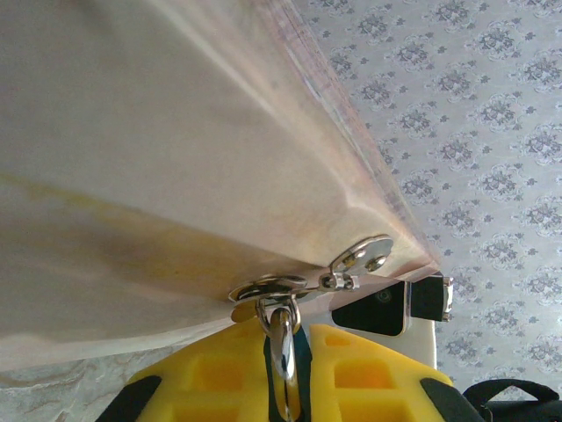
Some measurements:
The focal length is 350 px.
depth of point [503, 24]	21.9 in.
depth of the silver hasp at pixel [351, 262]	3.0 in.
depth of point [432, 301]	7.1 in.
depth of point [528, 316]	22.8 in.
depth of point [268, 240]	2.5 in.
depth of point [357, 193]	2.5 in.
